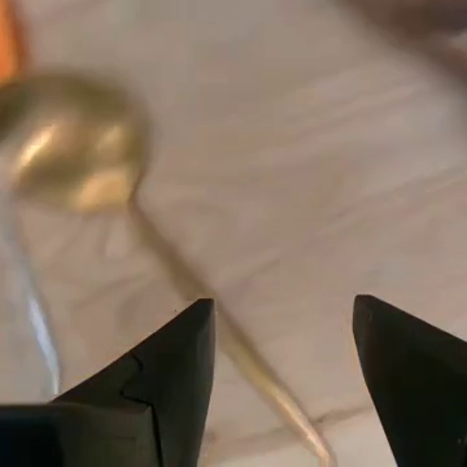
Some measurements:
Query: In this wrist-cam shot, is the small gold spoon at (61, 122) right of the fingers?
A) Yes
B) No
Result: B
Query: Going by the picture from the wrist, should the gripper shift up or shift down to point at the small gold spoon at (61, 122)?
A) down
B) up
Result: B
